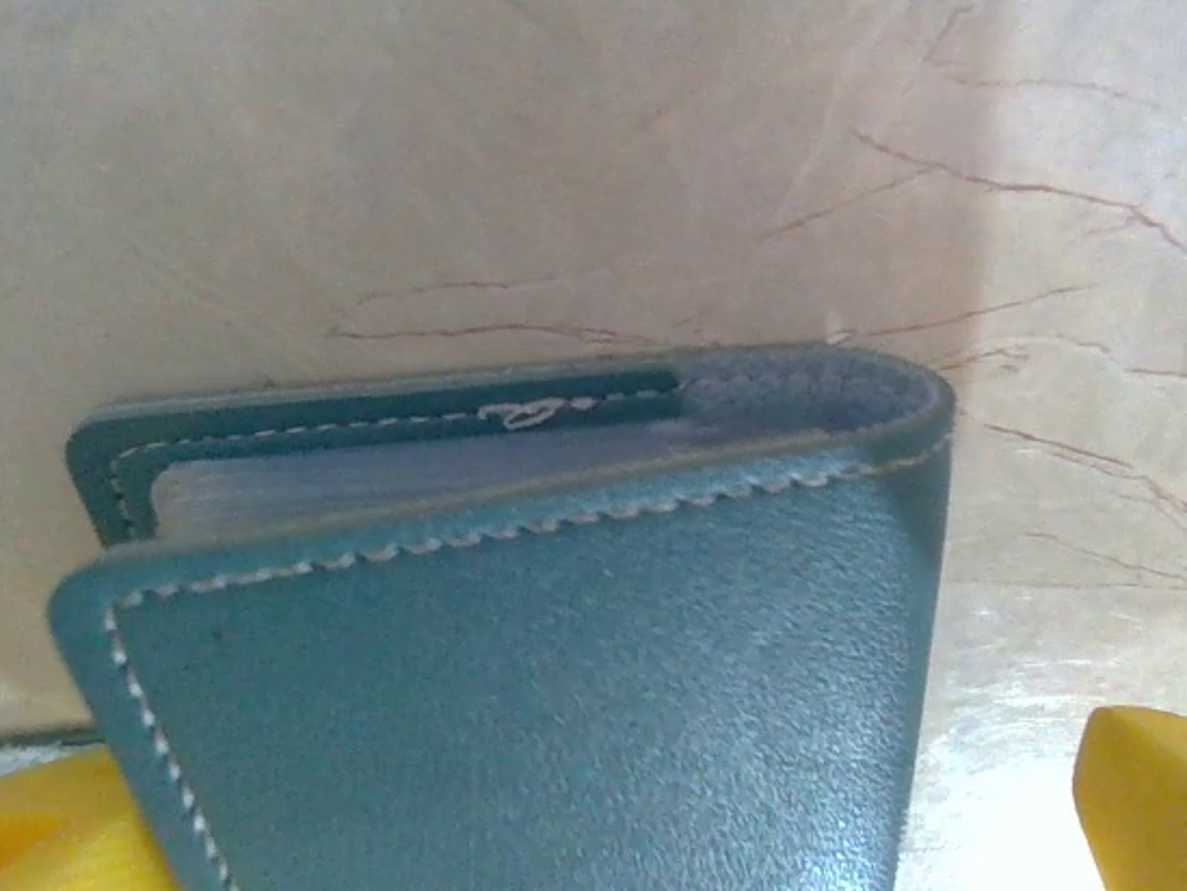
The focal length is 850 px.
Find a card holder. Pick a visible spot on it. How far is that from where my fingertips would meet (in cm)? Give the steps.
Where the fingertips would meet: at (675, 755), depth ≈ 9.3 cm
Card holder: at (578, 690), depth ≈ 7.1 cm
Forward = object depth - fingertip depth = 7.1 - 9.3 = -2.2 cm
Right of the fingertips ≈ -0.9 cm
Down from the fingertips ≈ -1.4 cm
Distance = sqrt(forward^2 + right^2 + down^2) = sqrt((-2.2)^2 + (-0.9)^2 + (-1.4)^2) = 2.8 cm
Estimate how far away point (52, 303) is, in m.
0.08
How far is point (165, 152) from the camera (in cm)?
7.0
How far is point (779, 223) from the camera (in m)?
0.08
